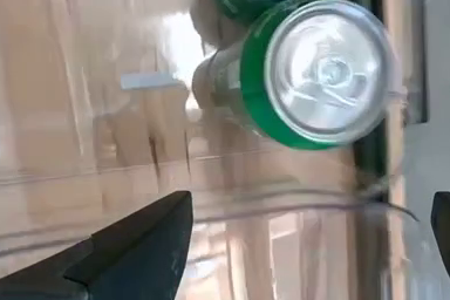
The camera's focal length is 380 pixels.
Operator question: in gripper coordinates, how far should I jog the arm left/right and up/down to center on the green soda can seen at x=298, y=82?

Left 0.3 cm; up 2.8 cm.

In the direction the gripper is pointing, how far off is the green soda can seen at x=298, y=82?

4.3 cm.

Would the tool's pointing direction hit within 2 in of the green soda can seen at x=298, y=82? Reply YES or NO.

YES.

